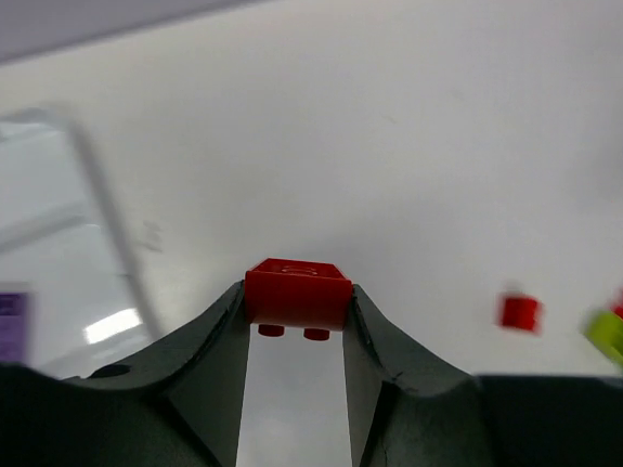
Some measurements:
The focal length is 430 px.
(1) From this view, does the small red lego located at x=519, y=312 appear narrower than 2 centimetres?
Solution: No.
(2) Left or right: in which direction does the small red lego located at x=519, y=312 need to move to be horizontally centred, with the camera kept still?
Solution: Left.
